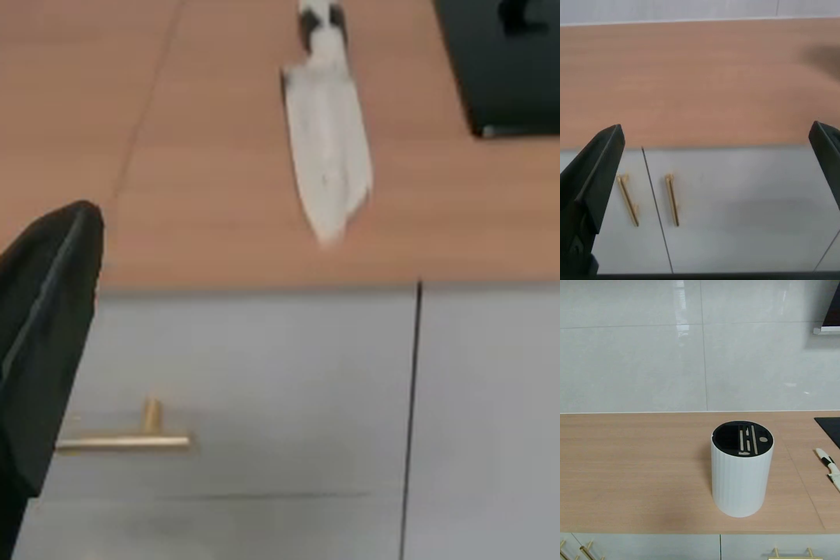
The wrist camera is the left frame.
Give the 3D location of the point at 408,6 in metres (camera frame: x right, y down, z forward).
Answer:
(0.095, -0.201, 0.538)

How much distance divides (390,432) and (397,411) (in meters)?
0.025

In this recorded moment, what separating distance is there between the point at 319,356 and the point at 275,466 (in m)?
0.128

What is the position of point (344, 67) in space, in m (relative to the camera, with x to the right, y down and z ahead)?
(0.040, -0.130, 0.455)

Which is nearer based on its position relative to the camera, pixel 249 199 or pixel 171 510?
pixel 249 199

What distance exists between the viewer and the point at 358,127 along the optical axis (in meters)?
0.408

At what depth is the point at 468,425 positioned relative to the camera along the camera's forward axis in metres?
0.469

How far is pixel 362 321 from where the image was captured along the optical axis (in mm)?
389

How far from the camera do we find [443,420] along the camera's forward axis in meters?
0.464

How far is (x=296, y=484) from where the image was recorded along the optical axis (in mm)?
527

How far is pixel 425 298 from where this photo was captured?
1.227ft

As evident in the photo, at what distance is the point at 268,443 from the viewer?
48.5 cm

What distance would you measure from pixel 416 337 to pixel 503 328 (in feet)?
0.151

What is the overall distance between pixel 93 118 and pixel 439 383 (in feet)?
0.844

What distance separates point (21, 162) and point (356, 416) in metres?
0.243

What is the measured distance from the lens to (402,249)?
35.6 cm

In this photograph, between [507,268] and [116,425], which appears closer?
[507,268]

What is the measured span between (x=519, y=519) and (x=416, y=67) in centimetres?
34.8

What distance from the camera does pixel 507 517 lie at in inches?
22.39

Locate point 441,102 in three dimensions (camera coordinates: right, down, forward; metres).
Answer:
(0.097, -0.106, 0.442)

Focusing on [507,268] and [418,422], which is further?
[418,422]
